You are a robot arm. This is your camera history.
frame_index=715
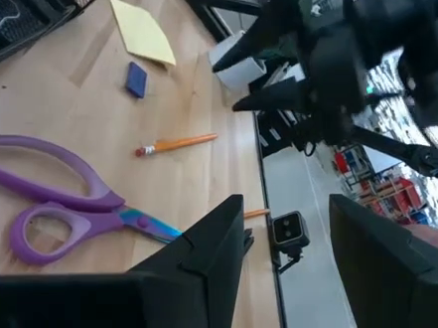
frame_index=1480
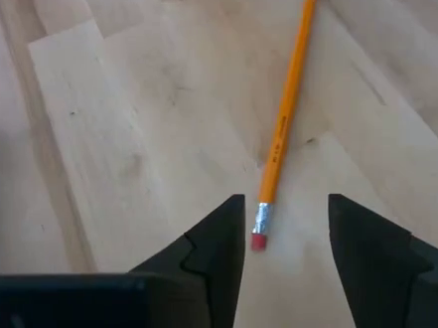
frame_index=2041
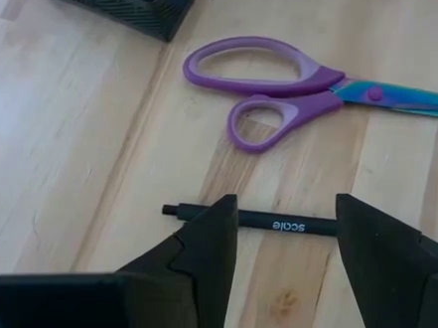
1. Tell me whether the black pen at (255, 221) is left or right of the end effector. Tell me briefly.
Going by the photo, left.
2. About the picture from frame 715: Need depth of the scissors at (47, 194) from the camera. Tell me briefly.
Estimated at 20.7 cm.
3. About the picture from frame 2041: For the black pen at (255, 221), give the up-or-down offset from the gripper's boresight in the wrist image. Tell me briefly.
Approximately 5.5 cm down.
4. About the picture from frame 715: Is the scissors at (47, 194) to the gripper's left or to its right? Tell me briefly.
Should be left.
